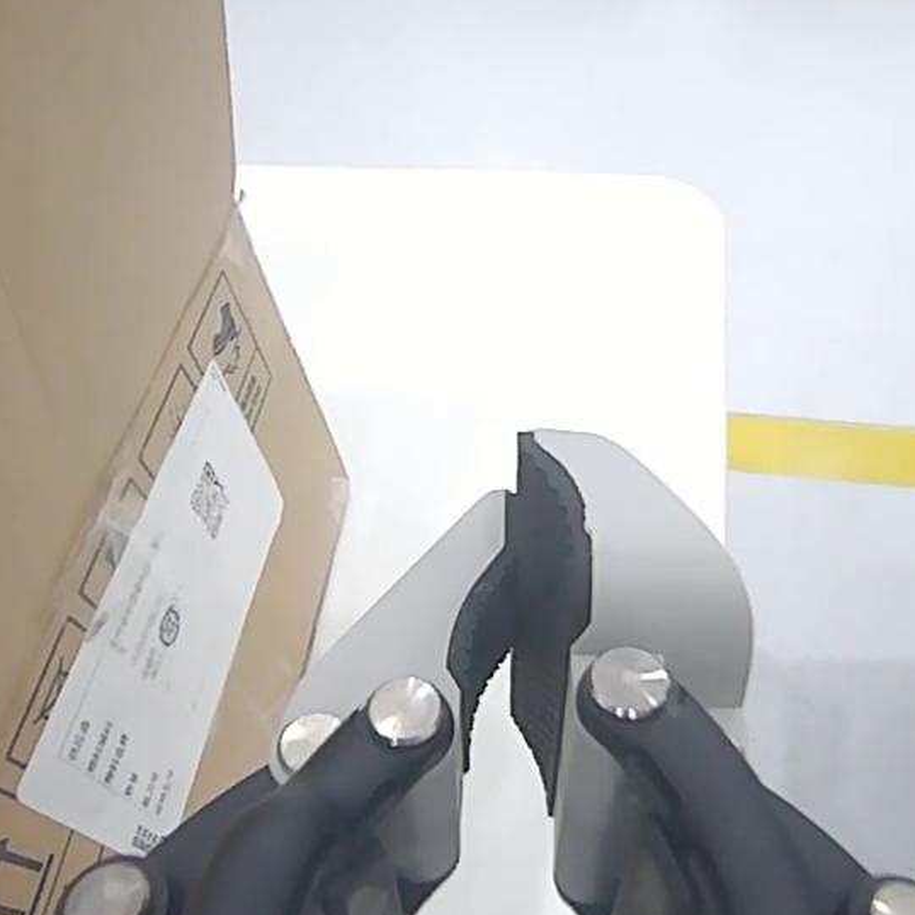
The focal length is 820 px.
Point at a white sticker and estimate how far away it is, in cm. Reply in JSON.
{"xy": [114, 761], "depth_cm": 21.1}
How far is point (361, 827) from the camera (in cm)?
8.1
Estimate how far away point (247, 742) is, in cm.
29.2
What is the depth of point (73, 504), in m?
0.177
